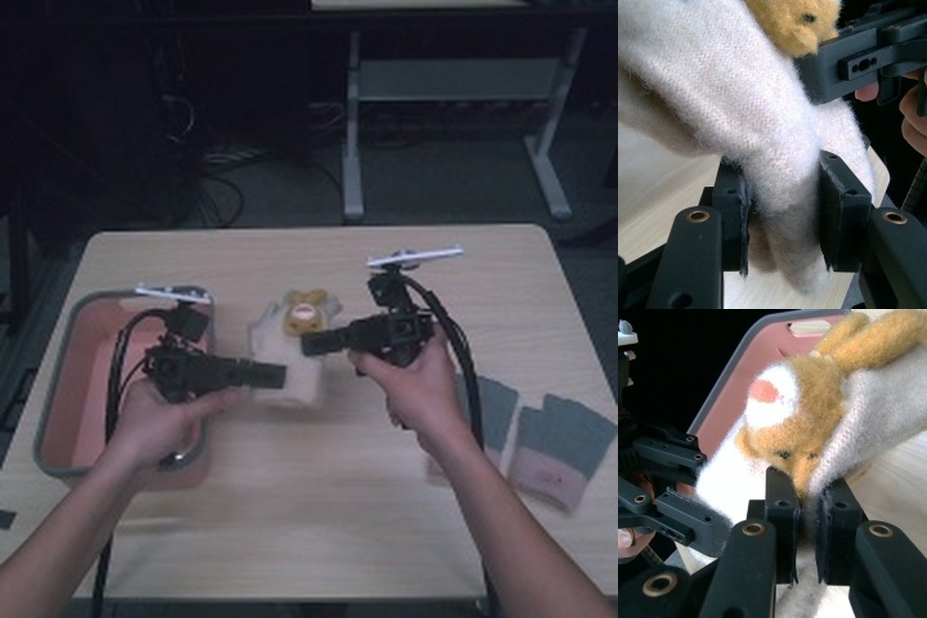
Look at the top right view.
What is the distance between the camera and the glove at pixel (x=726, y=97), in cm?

The depth is 7.6 centimeters.

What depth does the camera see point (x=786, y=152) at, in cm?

Roughly 8.4 centimeters from the viewpoint.

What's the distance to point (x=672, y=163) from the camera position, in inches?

The depth is 10.2 inches.

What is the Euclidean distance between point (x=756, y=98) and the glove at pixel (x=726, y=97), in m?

Close to 0.015 meters.

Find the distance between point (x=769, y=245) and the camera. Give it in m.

I'd estimate 0.094 meters.

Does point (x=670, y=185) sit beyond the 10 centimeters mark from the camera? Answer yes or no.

Yes

